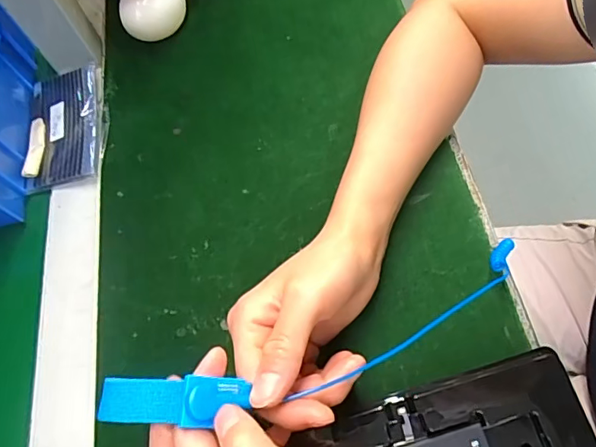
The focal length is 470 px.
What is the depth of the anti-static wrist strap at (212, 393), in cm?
27.7
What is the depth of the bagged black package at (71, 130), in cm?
41.3
